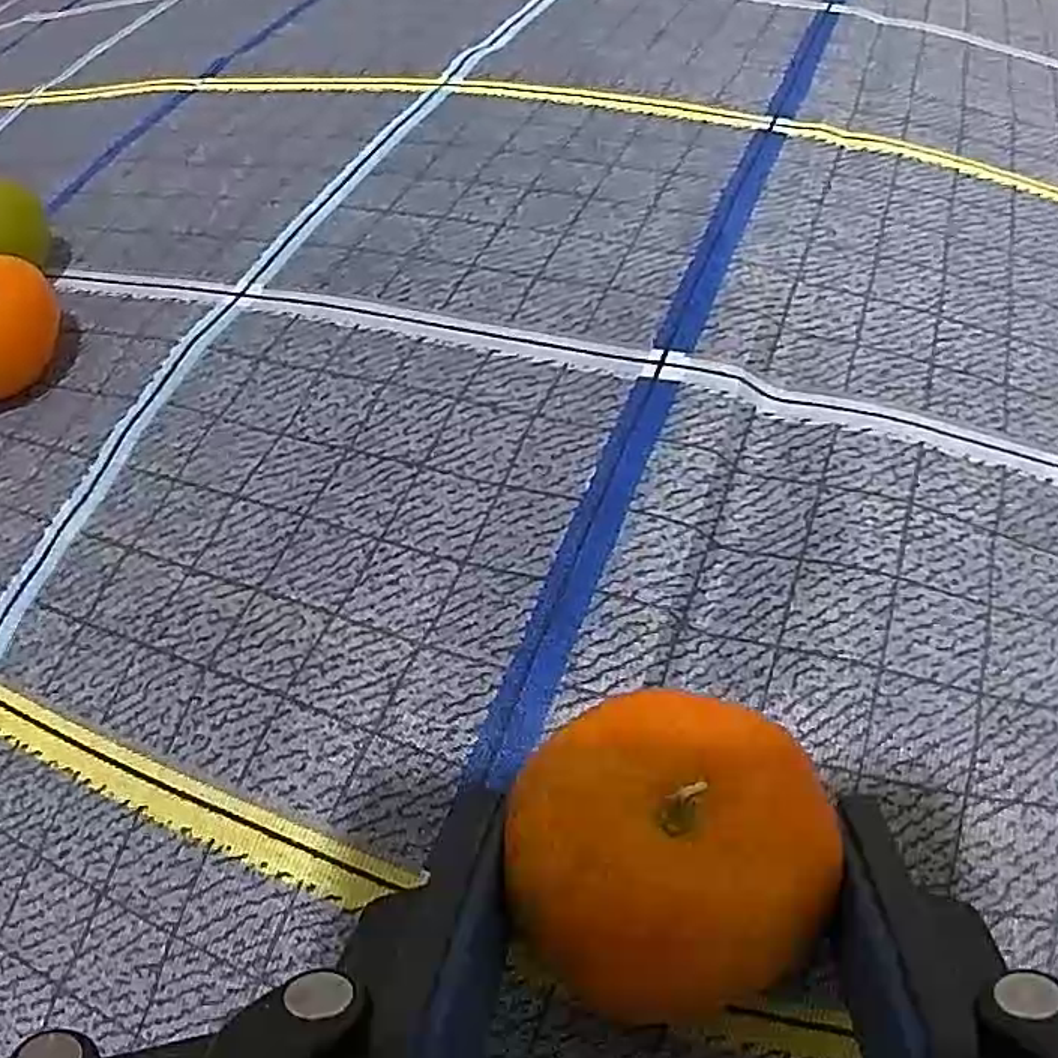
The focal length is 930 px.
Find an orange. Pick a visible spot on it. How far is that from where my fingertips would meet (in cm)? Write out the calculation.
Where the fingertips would meet: at (672, 844), depth: about 12.9 cm
Orange: at (673, 854), depth: about 9.6 cm
Forward = object depth - fingertip depth = 9.6 - 12.9 = -3.3 cm
Right of the fingertips: about 0.0 cm
Down from the fingertips: about -0.8 cm
Straight-line distance = sqrt(forward^2 + right^2 + down^2) = sqrt((-3.3)^2 + 0.0^2 + (-0.8)^2) = 3.4 cm
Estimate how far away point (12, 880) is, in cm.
11.8
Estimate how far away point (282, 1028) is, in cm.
7.0
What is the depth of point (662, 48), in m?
0.27
